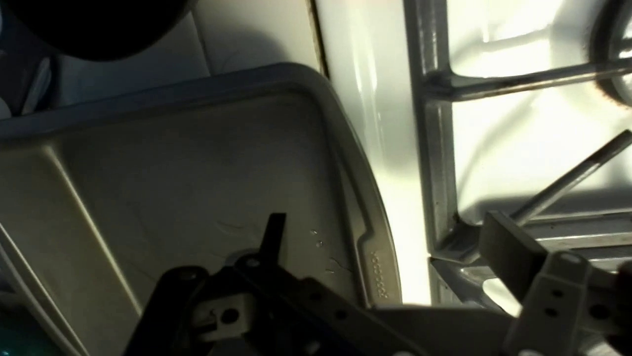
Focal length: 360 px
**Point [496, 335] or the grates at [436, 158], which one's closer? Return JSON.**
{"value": "point [496, 335]"}

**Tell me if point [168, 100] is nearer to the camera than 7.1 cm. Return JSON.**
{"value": false}

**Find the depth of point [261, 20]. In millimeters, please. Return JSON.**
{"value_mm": 183}

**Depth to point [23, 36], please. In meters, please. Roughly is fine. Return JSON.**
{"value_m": 0.16}

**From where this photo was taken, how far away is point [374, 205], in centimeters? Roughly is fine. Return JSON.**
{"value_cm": 16}

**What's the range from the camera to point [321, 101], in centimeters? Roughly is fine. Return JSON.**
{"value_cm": 15}

